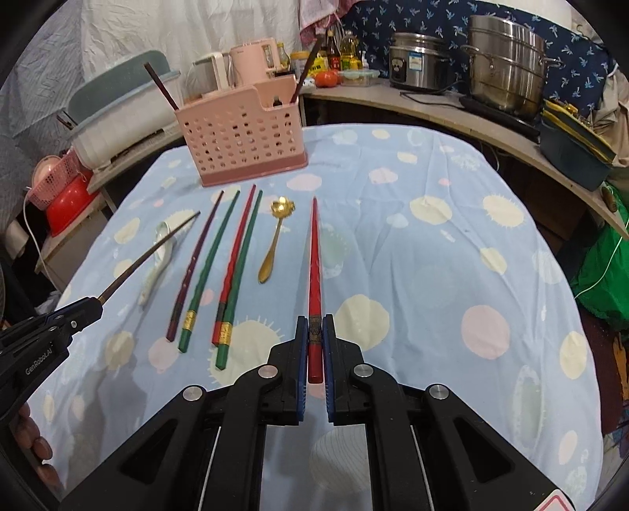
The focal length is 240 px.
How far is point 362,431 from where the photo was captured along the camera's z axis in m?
0.13

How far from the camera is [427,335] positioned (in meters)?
0.17

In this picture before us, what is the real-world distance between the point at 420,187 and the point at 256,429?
0.31 meters

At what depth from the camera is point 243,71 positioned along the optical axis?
2.252 ft

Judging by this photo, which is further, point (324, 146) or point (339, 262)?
point (324, 146)

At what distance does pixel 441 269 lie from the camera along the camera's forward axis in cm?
20.0

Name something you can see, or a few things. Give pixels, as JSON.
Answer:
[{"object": "red chopstick", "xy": [313, 267]}]

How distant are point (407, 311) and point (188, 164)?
50.5cm

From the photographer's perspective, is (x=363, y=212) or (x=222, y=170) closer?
(x=363, y=212)

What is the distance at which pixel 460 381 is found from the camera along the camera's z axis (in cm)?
13.6

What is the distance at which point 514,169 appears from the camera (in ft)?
1.52

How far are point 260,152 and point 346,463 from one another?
38.0 cm

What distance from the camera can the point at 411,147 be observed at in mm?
369

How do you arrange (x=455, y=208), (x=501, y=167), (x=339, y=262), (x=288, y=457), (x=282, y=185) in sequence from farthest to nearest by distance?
1. (x=501, y=167)
2. (x=282, y=185)
3. (x=455, y=208)
4. (x=339, y=262)
5. (x=288, y=457)

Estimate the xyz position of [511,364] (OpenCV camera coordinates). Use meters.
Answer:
(0.152, 0.077, 0.132)

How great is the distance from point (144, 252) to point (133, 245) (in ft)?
0.13

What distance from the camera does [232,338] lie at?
0.607ft

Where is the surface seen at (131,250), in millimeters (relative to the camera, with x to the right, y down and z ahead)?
(-268, -20, 281)
